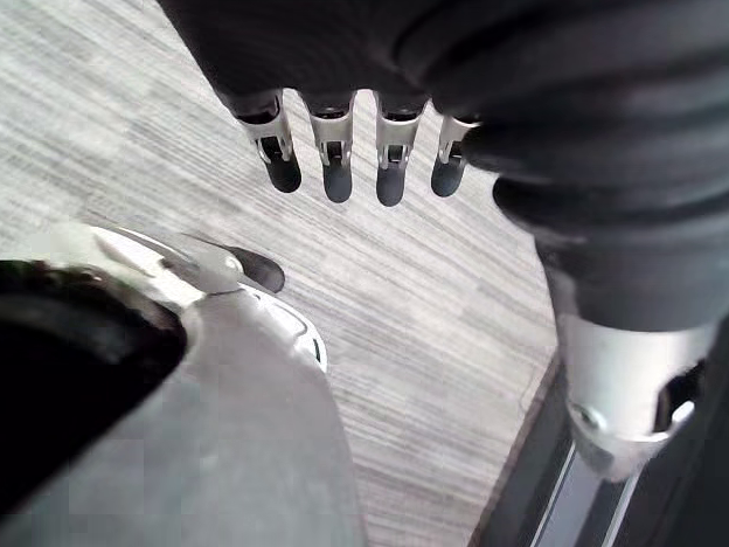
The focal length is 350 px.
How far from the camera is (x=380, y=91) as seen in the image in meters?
0.100

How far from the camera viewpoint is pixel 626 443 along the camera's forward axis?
0.267ft

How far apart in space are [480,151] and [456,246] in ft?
2.118

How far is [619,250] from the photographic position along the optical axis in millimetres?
60

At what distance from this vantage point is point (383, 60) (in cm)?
7.5

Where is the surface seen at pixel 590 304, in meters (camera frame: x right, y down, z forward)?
(0.046, 0.006, 0.070)

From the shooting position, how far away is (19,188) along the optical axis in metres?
0.496

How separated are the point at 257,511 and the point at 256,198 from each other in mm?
542

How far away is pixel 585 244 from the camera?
0.063 m

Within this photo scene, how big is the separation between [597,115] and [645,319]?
0.041 m

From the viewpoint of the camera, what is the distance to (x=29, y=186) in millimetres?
500

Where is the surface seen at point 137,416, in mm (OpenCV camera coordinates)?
(-69, 44, 110)

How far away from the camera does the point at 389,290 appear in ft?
2.180

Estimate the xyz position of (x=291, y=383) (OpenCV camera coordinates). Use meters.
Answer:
(-0.035, 0.053, 0.169)

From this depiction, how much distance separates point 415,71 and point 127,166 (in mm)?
592

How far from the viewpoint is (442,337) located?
2.300 feet

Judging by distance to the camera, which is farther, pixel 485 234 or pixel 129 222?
pixel 485 234

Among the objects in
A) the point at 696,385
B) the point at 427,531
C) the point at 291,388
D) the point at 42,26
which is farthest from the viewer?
the point at 427,531

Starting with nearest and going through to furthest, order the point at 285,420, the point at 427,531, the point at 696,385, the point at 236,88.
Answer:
the point at 696,385 → the point at 236,88 → the point at 285,420 → the point at 427,531

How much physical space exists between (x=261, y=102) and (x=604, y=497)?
0.864 metres

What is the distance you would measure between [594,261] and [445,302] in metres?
0.647

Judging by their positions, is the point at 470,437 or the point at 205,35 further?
the point at 470,437

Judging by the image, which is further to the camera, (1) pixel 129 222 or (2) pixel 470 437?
(2) pixel 470 437
